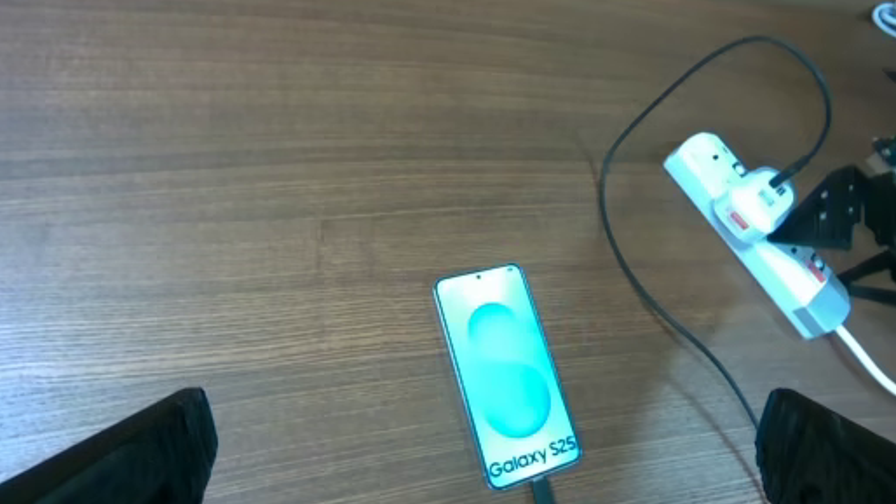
Query: teleop here, will the phone fit between the pads at 3.6cm open? Write 1 for yes and 0 for no.
Result: 0
Query: Measure longest side of the phone. Give it in centimeters.
Result: 14.6cm
Query: From this vantage point, how far off is the phone? Give it in centimeters.
Result: 38.0cm
